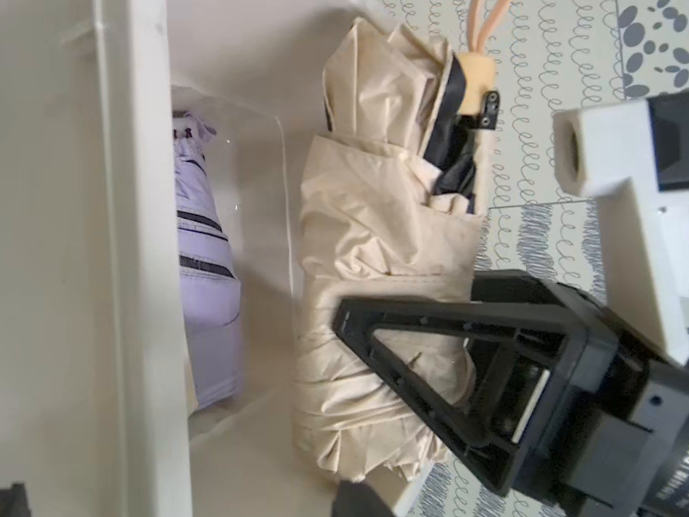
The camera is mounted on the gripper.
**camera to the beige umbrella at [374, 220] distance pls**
22.5 cm

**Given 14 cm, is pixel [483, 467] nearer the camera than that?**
No

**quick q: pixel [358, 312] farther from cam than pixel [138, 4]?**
Yes

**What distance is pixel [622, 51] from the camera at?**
62.1 cm

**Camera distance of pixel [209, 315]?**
28.6 cm

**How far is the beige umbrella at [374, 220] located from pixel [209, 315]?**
11.4 cm

